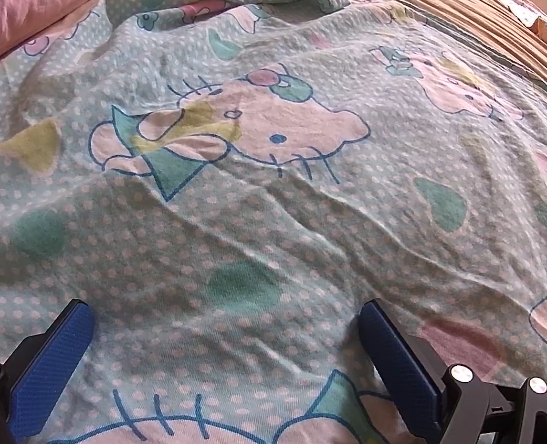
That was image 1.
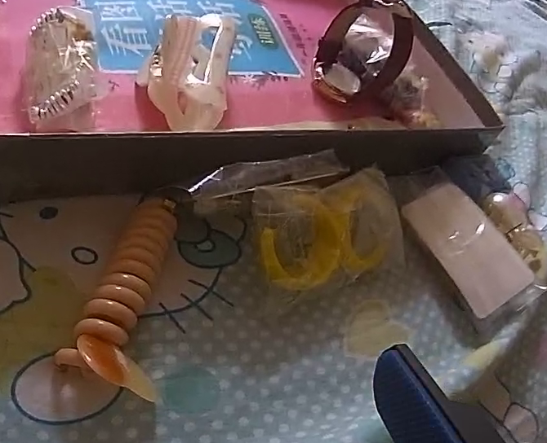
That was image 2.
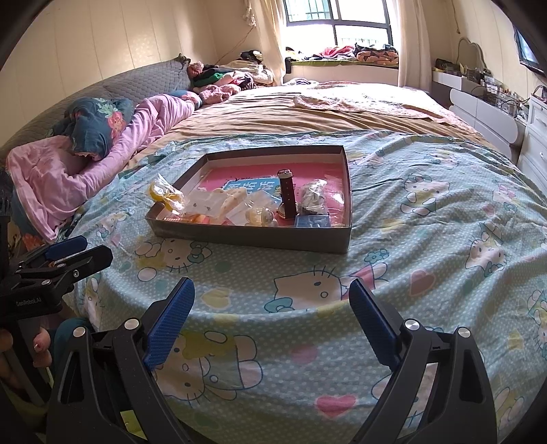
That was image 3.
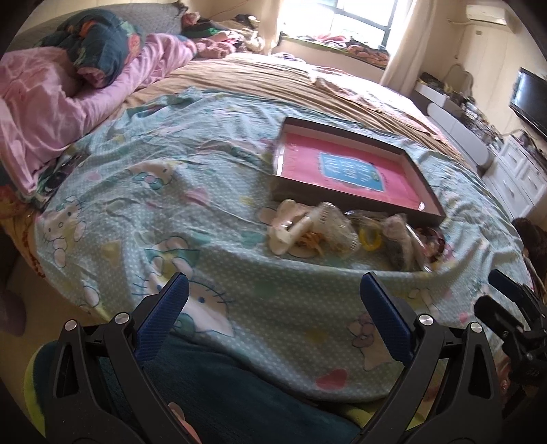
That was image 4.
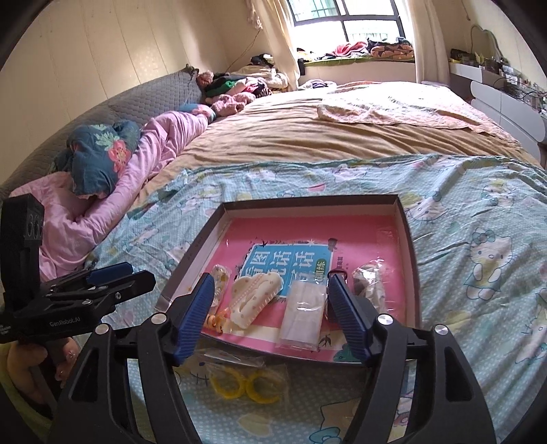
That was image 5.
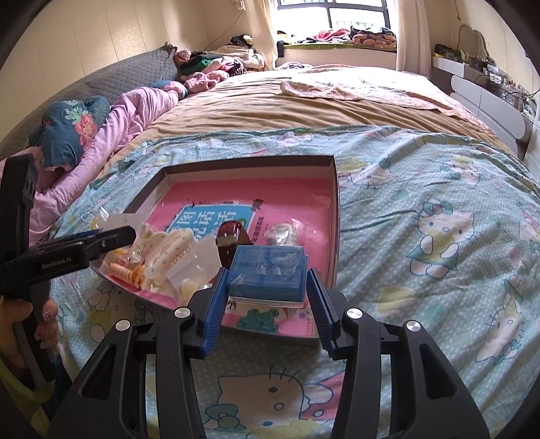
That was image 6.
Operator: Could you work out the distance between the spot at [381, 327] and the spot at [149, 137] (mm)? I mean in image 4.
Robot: 454mm
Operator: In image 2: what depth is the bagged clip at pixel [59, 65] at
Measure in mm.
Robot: 196mm
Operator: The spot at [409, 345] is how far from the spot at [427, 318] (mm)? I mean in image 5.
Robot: 159mm
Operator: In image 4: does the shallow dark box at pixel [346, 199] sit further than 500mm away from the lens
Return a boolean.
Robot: false
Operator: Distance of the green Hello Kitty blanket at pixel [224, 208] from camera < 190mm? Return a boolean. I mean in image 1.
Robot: true
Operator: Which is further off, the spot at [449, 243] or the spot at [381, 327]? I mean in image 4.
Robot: the spot at [449, 243]
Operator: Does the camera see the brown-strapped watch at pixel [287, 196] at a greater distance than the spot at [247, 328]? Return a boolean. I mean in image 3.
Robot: true
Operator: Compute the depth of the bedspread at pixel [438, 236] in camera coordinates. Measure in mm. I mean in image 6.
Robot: 172mm
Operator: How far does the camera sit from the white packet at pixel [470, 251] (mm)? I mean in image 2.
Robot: 233mm
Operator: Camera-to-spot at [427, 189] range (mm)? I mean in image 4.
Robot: 332mm
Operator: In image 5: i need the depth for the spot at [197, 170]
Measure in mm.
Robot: 675mm
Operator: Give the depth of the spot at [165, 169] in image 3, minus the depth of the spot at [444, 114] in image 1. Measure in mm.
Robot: 373mm
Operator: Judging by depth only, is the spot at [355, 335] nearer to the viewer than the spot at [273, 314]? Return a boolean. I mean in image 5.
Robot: true
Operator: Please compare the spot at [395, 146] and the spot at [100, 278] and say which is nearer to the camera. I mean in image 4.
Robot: the spot at [100, 278]
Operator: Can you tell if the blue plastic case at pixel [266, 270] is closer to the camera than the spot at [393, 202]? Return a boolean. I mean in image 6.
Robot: true
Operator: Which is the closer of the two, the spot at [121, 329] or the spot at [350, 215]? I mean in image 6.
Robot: the spot at [121, 329]
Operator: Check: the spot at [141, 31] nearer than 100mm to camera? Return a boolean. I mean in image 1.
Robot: false
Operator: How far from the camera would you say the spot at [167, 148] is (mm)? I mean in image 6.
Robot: 531mm
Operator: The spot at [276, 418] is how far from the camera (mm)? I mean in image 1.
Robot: 75mm
